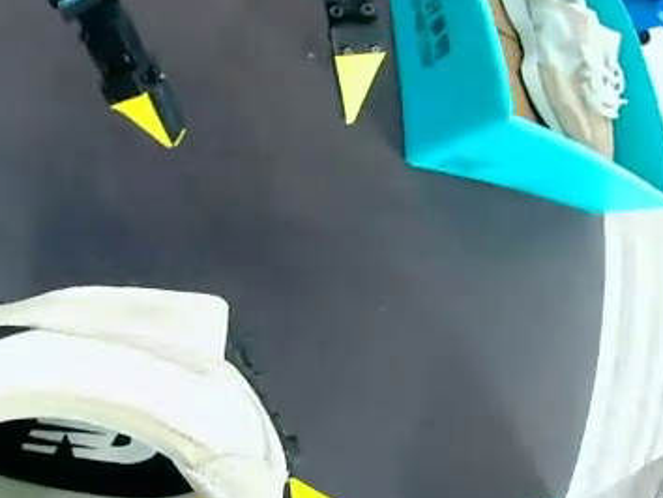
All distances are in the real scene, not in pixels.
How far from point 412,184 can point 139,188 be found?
0.789 ft

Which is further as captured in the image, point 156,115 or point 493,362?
point 493,362

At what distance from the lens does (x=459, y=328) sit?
1.230 feet

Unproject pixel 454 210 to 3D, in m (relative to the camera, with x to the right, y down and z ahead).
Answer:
(0.121, -0.042, 0.379)

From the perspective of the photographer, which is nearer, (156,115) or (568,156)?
(156,115)

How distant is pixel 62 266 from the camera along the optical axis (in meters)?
0.268

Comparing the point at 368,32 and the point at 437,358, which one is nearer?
the point at 368,32

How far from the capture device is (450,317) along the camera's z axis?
1.220ft

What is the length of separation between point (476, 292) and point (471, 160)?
13.5 cm

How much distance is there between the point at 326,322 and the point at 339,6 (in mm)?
254

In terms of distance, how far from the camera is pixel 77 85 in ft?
0.918

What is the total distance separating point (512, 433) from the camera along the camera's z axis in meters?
0.397

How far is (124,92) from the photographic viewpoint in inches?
6.17

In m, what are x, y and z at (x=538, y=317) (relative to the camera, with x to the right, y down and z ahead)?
(0.244, 0.065, 0.412)

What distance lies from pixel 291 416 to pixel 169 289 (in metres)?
0.151

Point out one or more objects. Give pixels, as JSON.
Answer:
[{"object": "shoe", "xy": [17, 420]}]

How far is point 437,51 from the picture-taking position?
0.994 ft

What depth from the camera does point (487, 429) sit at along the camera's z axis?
0.385m
